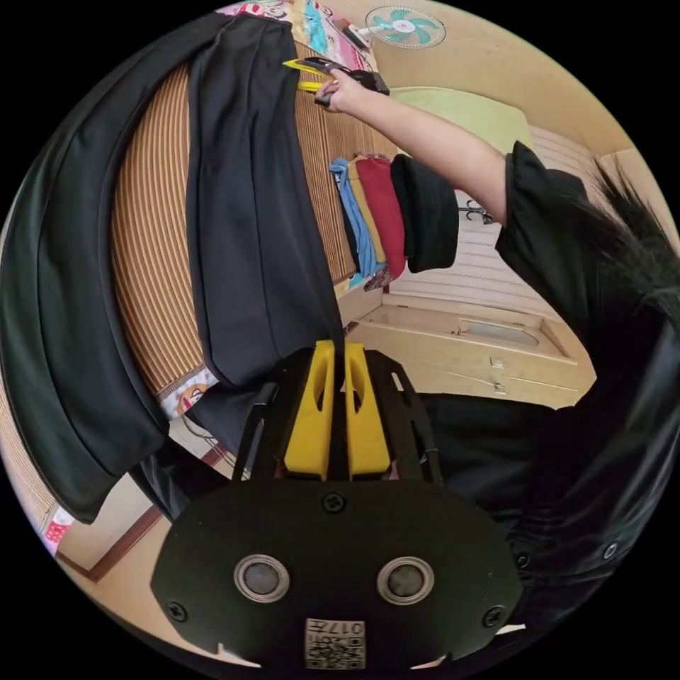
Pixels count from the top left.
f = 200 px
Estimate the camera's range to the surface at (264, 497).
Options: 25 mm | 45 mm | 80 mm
45 mm
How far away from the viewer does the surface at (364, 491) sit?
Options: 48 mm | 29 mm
48 mm
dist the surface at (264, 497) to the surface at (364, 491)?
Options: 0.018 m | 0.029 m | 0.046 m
0.029 m
